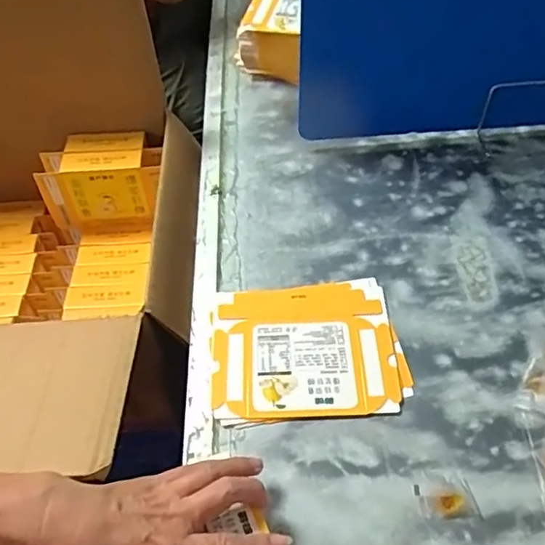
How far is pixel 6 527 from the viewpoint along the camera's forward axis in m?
0.347

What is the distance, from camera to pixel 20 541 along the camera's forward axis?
0.346 metres

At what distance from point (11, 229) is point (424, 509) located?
0.688 meters

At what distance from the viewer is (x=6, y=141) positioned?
852mm

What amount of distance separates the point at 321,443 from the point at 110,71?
1.849ft

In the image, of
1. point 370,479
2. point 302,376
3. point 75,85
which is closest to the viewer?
point 370,479

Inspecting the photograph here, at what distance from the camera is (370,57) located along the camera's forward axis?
0.613 meters

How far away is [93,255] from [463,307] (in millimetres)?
501

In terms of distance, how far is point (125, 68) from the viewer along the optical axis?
75.5 cm

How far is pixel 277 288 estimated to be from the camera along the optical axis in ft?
1.942

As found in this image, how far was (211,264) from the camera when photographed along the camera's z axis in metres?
0.621

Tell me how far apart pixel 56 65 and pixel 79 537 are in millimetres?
620

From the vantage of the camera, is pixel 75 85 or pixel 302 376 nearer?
pixel 302 376

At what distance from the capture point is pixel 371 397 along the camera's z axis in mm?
503

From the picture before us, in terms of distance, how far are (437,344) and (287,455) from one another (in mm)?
182

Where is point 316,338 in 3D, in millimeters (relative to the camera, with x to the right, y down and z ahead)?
(42, 63, 545)

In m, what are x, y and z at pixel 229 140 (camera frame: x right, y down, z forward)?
(-0.058, -0.176, 0.754)

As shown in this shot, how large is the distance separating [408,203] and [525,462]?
31.1 cm

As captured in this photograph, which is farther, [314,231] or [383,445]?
[314,231]

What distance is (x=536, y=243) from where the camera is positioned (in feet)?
2.016

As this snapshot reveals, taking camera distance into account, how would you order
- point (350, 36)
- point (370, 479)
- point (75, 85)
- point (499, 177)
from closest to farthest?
point (370, 479) → point (350, 36) → point (499, 177) → point (75, 85)

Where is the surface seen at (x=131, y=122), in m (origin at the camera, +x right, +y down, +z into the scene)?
(-0.208, -0.222, 0.832)

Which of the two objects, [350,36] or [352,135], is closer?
[350,36]
